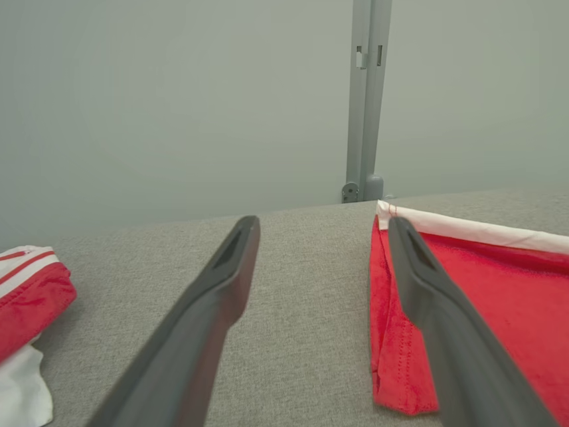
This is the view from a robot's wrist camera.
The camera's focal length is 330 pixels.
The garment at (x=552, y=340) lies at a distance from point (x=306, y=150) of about 510 millimetres.
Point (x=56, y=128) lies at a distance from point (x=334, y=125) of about 480 millimetres.
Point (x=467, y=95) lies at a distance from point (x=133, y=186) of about 679 millimetres.
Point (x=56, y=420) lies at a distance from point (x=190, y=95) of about 491 millimetres.
